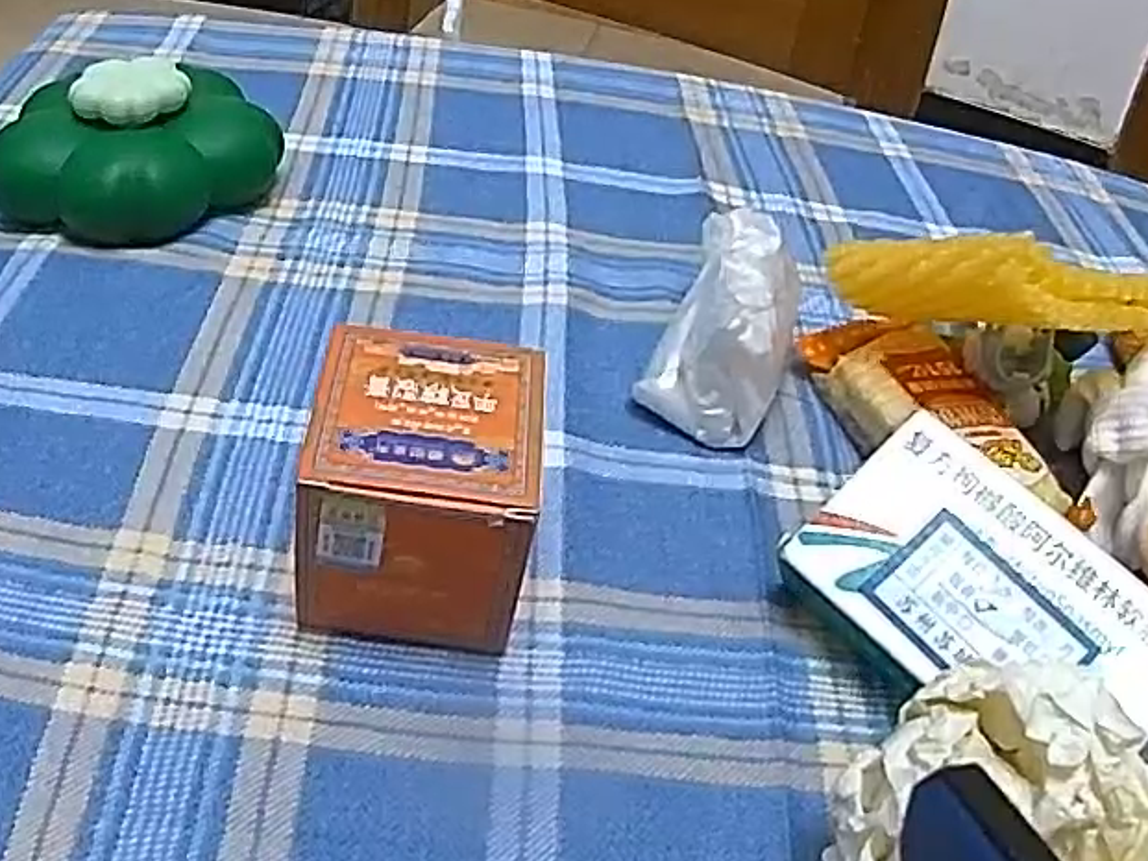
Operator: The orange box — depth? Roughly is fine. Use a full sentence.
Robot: The distance between the lens and the orange box is 8 inches.
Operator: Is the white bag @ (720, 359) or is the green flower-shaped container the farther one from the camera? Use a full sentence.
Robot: Looking at the white bag @ (720, 359) and the green flower-shaped container, the one further back is the green flower-shaped container.
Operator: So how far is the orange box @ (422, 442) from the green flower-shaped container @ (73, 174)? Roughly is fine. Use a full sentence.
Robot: The 3D distance between the orange box @ (422, 442) and the green flower-shaped container @ (73, 174) comes to 7 inches.
